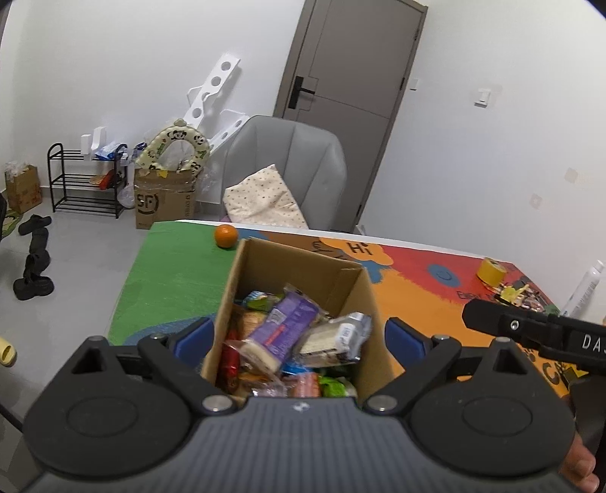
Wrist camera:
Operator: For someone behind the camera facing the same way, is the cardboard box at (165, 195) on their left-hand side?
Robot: yes
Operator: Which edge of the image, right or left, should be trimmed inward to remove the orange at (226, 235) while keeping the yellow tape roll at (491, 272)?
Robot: left
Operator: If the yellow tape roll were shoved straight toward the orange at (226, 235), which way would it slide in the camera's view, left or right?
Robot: left
